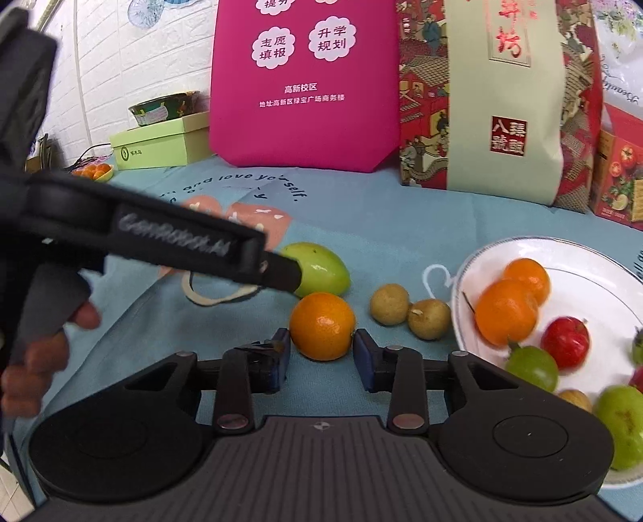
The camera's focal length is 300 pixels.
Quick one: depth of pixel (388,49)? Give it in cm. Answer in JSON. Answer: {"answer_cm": 29.2}
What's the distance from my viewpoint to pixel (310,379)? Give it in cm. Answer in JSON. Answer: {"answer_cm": 14.4}
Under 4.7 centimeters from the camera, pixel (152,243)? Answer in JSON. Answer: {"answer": false}
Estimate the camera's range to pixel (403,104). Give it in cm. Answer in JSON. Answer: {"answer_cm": 29.1}
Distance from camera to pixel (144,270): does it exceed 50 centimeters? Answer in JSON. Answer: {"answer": false}
